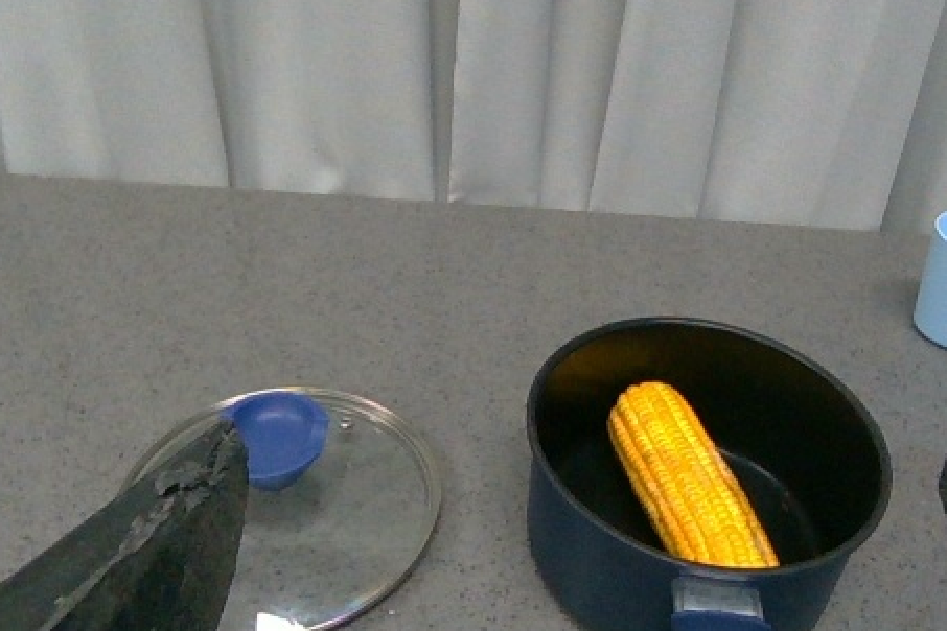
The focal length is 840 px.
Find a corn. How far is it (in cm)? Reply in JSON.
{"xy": [701, 510], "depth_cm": 37.8}
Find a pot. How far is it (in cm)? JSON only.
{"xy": [801, 443], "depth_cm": 44.4}
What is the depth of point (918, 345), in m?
0.606
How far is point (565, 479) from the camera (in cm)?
45.4
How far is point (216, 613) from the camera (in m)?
0.091
